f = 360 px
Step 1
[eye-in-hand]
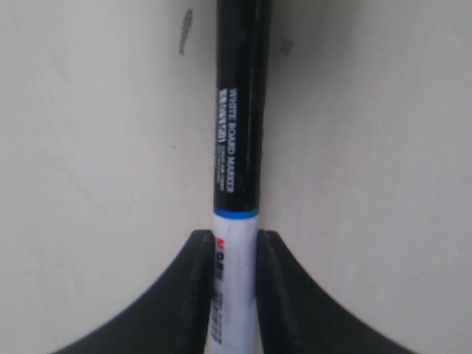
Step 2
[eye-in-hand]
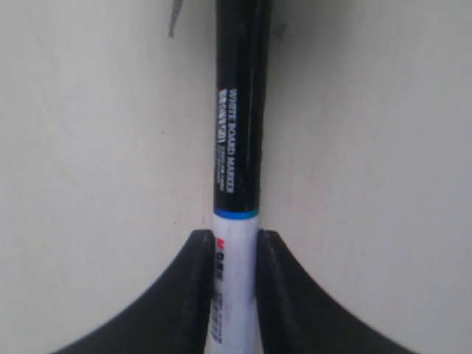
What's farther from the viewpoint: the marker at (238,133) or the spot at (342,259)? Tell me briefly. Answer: The more distant is the spot at (342,259).
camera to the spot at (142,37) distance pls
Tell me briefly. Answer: I'd say 4.6 inches.
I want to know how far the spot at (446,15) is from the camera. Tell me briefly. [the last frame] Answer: Approximately 4.2 inches.
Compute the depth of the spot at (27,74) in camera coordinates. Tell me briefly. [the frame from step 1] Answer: The camera is 5.0 inches from the spot at (27,74).
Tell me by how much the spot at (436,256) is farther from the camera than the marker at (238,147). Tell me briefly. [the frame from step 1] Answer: It's 1.5 inches deeper.
